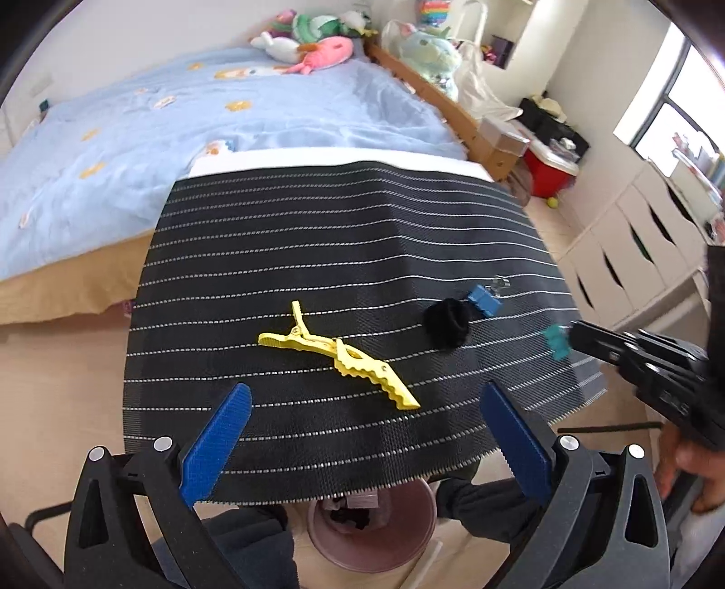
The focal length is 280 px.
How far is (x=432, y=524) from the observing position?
34.7cm

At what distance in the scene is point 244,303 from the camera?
0.600ft

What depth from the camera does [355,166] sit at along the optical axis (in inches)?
10.94

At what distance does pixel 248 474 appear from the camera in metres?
0.132

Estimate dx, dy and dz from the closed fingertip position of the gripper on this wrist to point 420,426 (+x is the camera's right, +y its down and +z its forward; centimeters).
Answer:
(3.5, 4.1, 3.4)

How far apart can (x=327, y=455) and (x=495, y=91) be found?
1.654 metres

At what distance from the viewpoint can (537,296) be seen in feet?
0.782

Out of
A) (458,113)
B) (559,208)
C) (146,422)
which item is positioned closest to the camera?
(146,422)

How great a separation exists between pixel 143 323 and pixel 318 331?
13.7 cm

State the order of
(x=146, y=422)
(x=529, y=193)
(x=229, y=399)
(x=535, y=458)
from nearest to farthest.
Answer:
(x=535, y=458), (x=229, y=399), (x=146, y=422), (x=529, y=193)

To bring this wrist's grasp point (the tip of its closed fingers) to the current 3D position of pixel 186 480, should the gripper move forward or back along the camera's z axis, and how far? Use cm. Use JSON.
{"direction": "back", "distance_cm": 7.6}

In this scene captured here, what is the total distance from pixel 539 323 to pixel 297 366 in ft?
0.697

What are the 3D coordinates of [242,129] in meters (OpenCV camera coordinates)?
(-0.220, -0.316, 0.387)

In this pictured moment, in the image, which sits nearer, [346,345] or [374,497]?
[346,345]

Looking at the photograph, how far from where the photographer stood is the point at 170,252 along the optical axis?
0.191m

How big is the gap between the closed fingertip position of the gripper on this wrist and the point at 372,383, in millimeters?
44

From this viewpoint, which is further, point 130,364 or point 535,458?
point 130,364

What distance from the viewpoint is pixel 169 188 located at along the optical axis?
0.316 metres

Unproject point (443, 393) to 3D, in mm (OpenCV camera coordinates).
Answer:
(52, 57, 176)

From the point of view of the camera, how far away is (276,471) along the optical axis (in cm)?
13.6

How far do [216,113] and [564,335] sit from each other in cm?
74.5

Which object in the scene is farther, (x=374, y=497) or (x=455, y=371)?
(x=374, y=497)

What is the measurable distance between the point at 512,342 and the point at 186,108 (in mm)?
824

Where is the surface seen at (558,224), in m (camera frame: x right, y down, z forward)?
(1.066, -0.461, 1.226)

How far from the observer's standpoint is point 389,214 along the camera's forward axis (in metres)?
0.245

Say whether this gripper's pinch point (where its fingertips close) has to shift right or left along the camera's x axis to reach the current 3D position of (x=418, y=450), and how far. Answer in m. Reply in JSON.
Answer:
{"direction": "right", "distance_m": 0.033}

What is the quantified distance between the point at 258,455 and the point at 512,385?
18.6 cm
